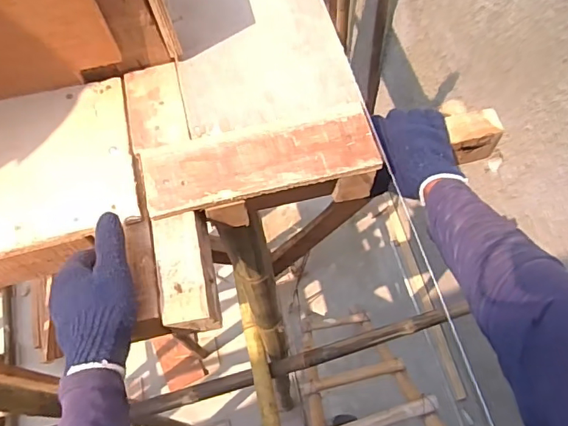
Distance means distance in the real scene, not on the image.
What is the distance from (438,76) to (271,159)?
7.900 feet

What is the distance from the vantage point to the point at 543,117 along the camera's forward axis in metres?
1.822

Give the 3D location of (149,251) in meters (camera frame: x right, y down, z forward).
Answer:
(-0.139, 0.040, 0.502)

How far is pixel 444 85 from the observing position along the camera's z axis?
260.6 cm

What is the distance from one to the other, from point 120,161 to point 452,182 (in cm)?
37.1

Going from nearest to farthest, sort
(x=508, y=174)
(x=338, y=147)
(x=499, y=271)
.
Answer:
(x=499, y=271)
(x=338, y=147)
(x=508, y=174)

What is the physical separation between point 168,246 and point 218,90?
0.200 m

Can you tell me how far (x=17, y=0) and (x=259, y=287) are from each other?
639mm

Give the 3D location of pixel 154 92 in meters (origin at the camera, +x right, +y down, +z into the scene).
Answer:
(-0.156, -0.146, 0.585)

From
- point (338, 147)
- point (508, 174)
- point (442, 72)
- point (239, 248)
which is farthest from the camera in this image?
point (442, 72)

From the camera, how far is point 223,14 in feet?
2.069

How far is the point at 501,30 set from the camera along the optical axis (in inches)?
81.66

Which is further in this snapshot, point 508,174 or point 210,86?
point 508,174

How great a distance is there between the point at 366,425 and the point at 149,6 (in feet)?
5.356

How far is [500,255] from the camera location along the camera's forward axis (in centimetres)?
42.2

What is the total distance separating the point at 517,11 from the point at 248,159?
1.875 meters

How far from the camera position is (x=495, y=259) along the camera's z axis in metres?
0.426

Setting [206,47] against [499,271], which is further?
[206,47]

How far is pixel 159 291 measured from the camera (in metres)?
0.483

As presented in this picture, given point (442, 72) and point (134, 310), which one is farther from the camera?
point (442, 72)

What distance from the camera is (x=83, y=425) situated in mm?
367

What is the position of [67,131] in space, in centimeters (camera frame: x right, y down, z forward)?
(-25.0, -9.5, 56.4)

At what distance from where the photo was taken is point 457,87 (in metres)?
2.547
